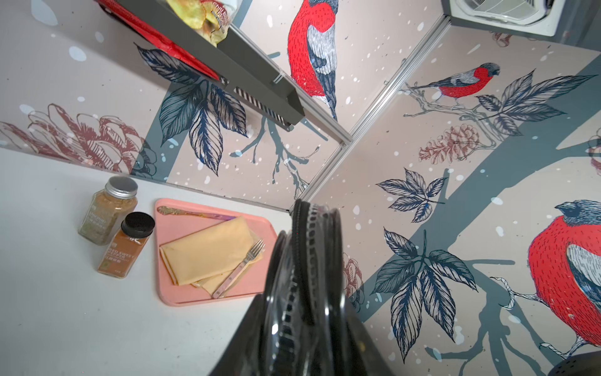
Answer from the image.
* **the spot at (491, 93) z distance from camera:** 0.640 metres
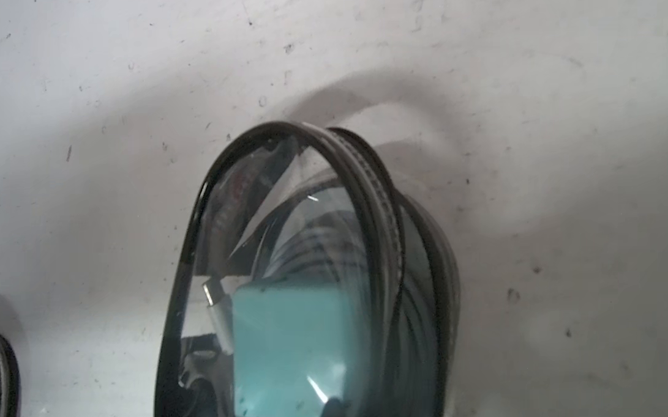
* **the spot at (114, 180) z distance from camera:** 0.199 metres
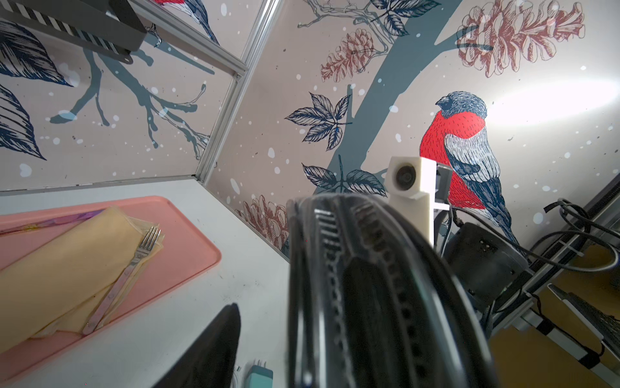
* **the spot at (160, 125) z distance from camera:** 0.651 metres
